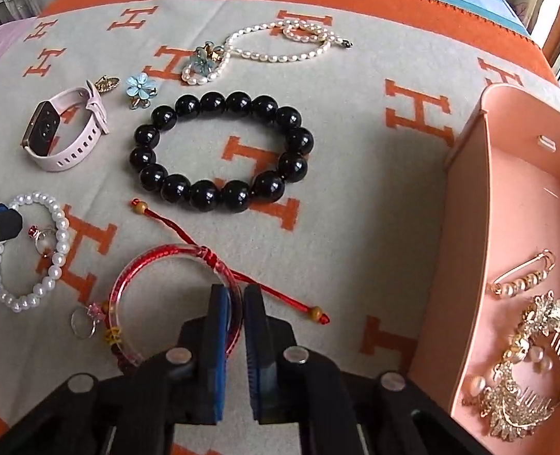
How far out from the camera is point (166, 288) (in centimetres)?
13.6

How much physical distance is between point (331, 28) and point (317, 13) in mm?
26

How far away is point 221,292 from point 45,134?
0.171m

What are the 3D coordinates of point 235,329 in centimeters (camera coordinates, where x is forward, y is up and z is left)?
(12.6, -4.3, 1.8)

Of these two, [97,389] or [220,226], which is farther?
[220,226]

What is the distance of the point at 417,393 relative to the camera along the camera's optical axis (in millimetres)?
65

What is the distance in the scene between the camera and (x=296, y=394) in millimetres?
74

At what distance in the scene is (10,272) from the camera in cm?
13.8

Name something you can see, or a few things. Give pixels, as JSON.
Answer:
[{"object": "pearl pin", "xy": [522, 278]}, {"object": "red bangle", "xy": [151, 268]}, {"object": "gold hair comb", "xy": [538, 366]}]

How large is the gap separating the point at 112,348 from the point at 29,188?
129 millimetres

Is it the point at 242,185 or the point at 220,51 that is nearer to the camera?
the point at 242,185

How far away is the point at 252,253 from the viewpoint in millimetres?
142

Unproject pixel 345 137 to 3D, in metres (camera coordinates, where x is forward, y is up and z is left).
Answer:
(0.167, 0.049, -0.037)

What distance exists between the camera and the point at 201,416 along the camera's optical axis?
0.067 m

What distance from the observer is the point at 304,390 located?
0.072 meters

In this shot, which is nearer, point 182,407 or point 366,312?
point 182,407

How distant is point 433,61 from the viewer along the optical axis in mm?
194

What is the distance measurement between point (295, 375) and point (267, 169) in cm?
10.8
